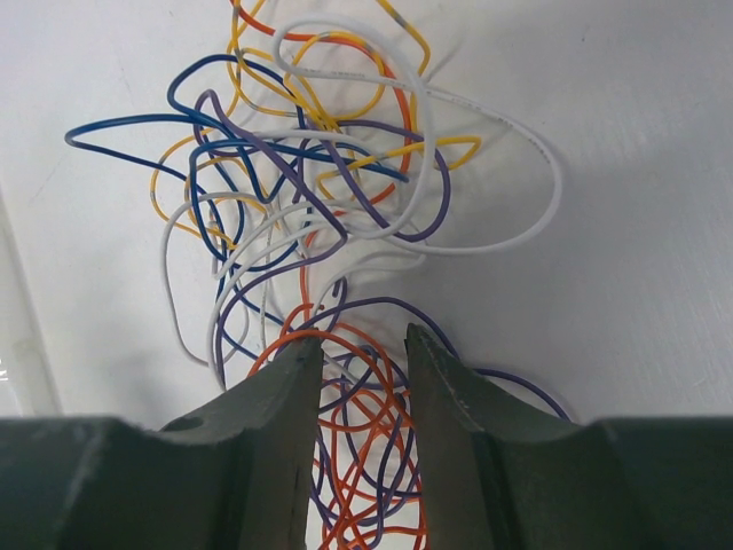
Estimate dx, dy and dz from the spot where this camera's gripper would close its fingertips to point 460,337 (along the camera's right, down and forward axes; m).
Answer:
(0.036, 0.002, 0.011)

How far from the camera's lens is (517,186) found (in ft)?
0.458

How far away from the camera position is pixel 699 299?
0.121m

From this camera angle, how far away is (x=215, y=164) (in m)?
0.203

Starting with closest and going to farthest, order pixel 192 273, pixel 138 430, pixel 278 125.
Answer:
pixel 138 430
pixel 278 125
pixel 192 273

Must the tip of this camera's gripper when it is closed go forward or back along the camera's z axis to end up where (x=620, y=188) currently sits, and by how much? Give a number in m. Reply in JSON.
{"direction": "back", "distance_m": 0.025}

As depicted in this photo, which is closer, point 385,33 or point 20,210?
point 385,33

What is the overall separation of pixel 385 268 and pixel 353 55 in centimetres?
7.7

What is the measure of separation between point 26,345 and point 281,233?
35.1 cm

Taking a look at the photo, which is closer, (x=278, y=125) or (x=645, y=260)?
(x=645, y=260)

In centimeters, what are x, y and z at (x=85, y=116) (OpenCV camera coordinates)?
(-16.6, -10.0, 27.2)

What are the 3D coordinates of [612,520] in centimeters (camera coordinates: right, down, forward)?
(1.9, 1.8, 3.5)

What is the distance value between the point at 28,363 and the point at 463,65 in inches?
17.42

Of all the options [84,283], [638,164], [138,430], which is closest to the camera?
[138,430]

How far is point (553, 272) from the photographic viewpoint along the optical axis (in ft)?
0.458

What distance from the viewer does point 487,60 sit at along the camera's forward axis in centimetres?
13.7

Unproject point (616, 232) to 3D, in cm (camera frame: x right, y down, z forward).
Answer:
(7.2, -1.5, 12.8)

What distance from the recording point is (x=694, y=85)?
0.363 feet

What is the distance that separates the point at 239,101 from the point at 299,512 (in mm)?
164

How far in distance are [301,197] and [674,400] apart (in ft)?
0.460

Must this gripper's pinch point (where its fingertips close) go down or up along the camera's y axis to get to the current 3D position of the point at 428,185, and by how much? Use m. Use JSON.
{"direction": "up", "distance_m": 0.050}

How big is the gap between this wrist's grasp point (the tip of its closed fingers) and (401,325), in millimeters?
22

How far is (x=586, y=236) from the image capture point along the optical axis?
5.20 inches

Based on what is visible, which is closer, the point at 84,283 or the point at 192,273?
the point at 192,273

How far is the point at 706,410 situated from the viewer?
125 mm

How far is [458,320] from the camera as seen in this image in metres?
0.159

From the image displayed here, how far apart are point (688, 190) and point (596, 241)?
0.025 m
